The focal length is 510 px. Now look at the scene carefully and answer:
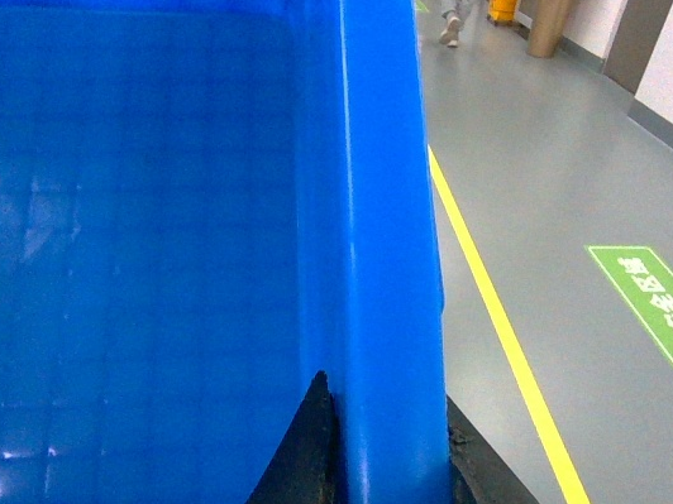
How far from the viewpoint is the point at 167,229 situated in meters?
0.245

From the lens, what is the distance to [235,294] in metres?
0.239

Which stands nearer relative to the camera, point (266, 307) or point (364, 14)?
point (364, 14)

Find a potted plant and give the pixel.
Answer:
(547, 12)

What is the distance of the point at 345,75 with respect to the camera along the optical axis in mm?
93

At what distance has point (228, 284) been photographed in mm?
240

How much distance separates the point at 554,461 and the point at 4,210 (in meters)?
1.462

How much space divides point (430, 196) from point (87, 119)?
23.3 centimetres

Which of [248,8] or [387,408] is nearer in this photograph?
[387,408]

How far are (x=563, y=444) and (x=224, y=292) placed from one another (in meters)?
1.423

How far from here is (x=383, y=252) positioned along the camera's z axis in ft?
0.271

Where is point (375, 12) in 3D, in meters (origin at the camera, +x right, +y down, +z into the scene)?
(0.007, -0.046, 0.099)

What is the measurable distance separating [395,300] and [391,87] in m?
0.040

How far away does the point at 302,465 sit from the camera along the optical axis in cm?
7.1

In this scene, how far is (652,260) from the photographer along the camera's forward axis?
80.29 inches

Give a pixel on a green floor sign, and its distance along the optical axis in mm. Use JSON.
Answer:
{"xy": [667, 315], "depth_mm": 1797}

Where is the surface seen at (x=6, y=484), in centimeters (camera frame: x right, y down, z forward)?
(-13.8, 9.7, 20.6)

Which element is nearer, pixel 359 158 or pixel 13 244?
pixel 359 158

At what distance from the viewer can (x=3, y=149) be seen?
253 millimetres
